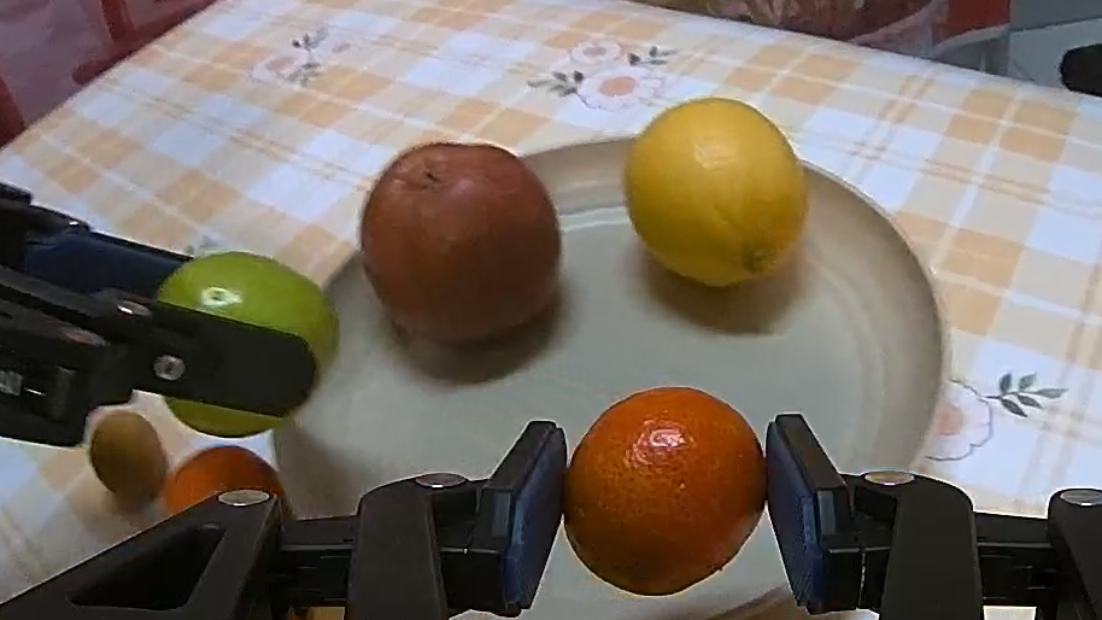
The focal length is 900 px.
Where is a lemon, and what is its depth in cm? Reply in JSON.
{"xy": [716, 183], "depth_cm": 26.7}
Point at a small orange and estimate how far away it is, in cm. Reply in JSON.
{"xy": [669, 472], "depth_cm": 13.1}
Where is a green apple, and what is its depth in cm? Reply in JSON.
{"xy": [247, 287], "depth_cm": 19.5}
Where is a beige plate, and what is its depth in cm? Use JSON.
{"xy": [837, 341], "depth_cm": 26.8}
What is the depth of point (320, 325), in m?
0.204
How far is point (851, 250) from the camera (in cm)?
28.4
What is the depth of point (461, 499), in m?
0.103
